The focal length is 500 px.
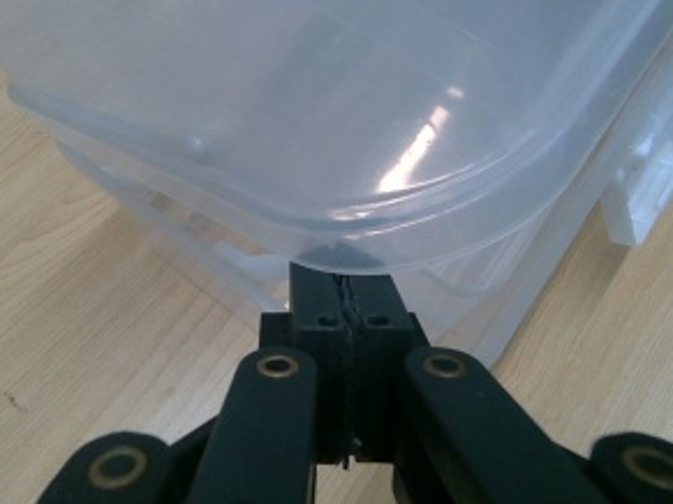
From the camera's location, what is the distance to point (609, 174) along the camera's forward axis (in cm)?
21.6

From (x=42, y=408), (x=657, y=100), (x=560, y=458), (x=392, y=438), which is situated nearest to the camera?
(x=560, y=458)

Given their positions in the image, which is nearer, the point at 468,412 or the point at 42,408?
the point at 468,412

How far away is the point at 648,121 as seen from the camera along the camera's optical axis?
203 millimetres

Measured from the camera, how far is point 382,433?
84 mm

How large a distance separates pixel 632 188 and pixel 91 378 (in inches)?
10.32

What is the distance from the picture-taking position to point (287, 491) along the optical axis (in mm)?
51

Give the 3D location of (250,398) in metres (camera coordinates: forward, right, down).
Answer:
(0.066, -0.012, 0.020)

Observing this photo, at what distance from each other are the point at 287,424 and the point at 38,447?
227 mm

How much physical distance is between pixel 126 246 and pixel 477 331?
0.193 meters

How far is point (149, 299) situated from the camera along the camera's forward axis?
0.258m

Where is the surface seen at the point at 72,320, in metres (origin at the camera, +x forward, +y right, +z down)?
(0.250, -0.139, 0.036)

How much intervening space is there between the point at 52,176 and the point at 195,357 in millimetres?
142

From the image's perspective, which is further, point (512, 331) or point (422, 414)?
point (512, 331)

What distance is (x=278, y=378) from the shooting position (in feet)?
0.234

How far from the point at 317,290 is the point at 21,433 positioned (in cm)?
21.4

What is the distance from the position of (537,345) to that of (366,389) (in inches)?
8.08

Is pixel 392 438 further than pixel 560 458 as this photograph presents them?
Yes

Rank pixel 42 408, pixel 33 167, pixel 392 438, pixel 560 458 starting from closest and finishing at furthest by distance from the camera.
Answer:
pixel 560 458, pixel 392 438, pixel 42 408, pixel 33 167

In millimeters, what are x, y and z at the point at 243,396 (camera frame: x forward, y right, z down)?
(67, -13, 20)

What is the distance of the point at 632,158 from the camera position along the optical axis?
205 millimetres

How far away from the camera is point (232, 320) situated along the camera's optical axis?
0.258 metres

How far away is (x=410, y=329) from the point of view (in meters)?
0.084
